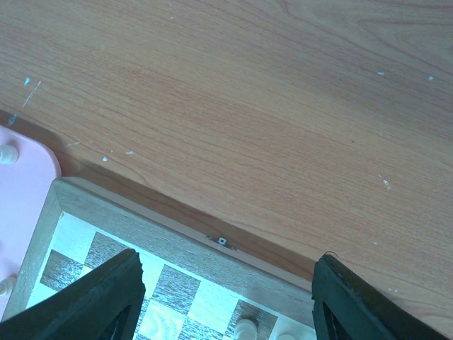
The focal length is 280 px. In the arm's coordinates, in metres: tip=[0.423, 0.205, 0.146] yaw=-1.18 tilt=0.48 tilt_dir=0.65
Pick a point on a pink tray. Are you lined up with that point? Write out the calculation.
Pink tray: at (25, 180)
Going straight down, the gripper lands at: (252, 214)
Offset right in the picture ≈ -0.207 m
Offset up in the picture ≈ 0.026 m
Picture right, in the arm's axes = (cos(yaw), sin(yaw)) = (cos(-1.18), sin(-1.18)) = (0.381, -0.925)
Picture up, in the arm's axes = (-sin(yaw), cos(yaw)) = (0.925, 0.381)
Move = offset right × picture right + offset up × picture up = -0.207 × (0.381, -0.925) + 0.026 × (0.925, 0.381) = (-0.055, 0.201) m
Goal = tip + move = (0.423, 0.205) + (-0.055, 0.201) = (0.368, 0.406) m
Distance to move = √((-0.055)² + 0.201²) = 0.208 m
Lined up (within 0.02 m)? 0.208 ≥ 0.02, so no
